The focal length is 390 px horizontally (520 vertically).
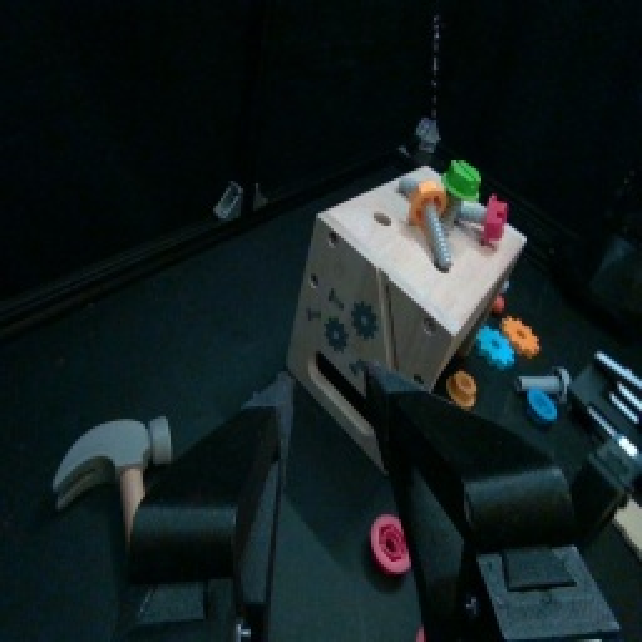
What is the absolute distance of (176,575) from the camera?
6.9 cm

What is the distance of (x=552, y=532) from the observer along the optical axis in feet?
0.233

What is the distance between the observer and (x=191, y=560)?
6.9 cm

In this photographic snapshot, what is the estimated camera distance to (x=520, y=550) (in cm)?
7.1

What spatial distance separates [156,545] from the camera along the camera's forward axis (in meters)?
0.069

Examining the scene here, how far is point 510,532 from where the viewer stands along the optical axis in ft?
0.232

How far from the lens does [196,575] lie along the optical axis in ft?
0.226

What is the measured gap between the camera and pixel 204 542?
0.069 metres
